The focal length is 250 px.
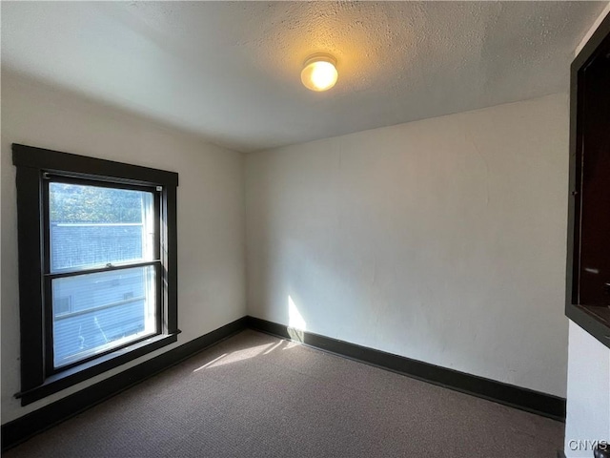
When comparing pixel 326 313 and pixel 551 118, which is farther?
pixel 326 313

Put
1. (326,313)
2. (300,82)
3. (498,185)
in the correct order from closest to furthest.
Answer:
1. (300,82)
2. (498,185)
3. (326,313)

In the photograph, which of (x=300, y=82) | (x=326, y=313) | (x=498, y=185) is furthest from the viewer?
(x=326, y=313)

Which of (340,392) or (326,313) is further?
(326,313)

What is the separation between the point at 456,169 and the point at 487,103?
511mm

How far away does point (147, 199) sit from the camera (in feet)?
8.05

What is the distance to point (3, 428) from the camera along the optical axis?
1552mm

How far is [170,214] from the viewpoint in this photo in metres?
2.50

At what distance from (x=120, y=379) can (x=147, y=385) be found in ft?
0.71

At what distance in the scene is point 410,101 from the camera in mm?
1917

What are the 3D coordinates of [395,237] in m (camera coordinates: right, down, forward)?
(0.85, 0.08, 2.40)

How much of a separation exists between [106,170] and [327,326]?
99.1 inches

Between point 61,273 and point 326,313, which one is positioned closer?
point 61,273

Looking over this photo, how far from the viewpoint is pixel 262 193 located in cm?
324

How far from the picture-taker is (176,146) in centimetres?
257

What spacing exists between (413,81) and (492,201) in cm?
113

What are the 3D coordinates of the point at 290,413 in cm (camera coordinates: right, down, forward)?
(-11, 137, 189)

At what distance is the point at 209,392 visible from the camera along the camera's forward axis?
2.13 meters

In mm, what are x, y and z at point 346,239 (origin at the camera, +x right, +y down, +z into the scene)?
(434, 105, 2660)

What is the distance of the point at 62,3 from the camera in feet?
3.45

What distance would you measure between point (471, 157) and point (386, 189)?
0.71 meters

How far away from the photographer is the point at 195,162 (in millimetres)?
2766

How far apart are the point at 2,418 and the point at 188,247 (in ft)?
5.31
